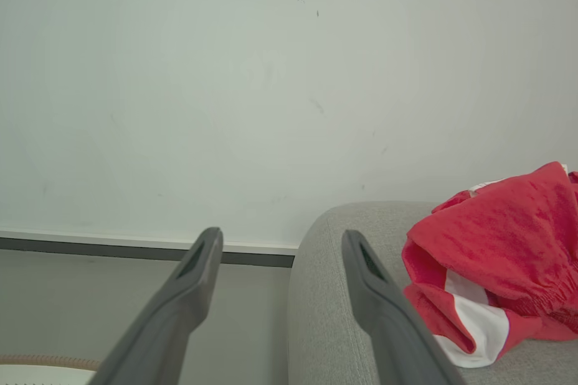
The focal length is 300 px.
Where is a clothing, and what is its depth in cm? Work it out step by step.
Position in the image: (548, 250)
Edges: (531, 172), (554, 340)
Apparent span = √((554 − 531)² + (340 − 172)²) = 170 px
True span ≈ 13.4 cm
Depth = focal length × true span ÷ apparent span = 300 × 13.4 ÷ 170 = 23.6 cm
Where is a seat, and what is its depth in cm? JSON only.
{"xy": [336, 318], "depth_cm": 30.8}
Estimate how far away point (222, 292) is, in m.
0.75
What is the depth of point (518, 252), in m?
0.23
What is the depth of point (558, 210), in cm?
22.3
